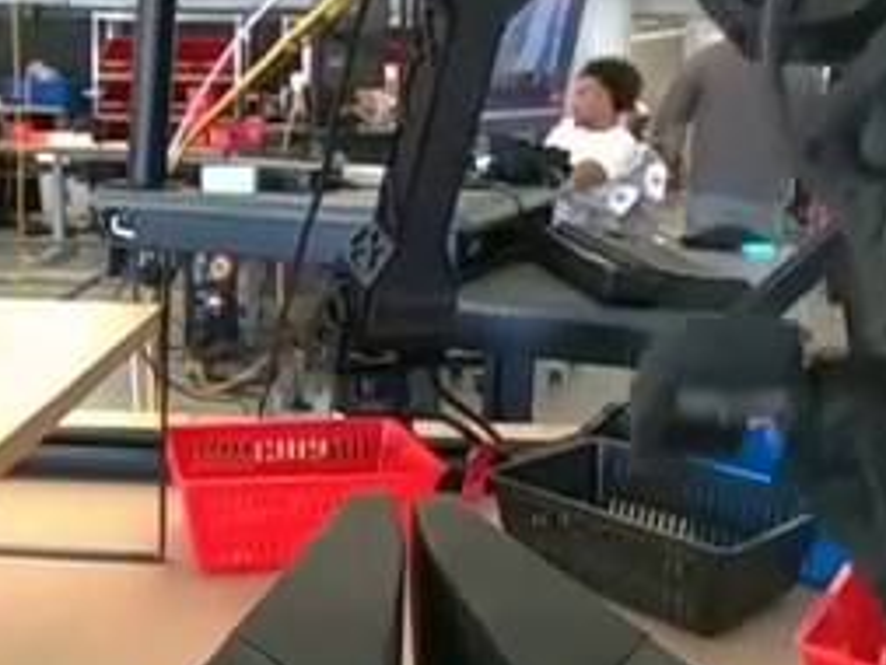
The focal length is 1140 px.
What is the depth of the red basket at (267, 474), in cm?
66.0
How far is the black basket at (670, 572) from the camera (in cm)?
60.6
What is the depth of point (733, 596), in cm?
57.7
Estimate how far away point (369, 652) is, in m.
0.07
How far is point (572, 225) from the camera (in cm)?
127.7
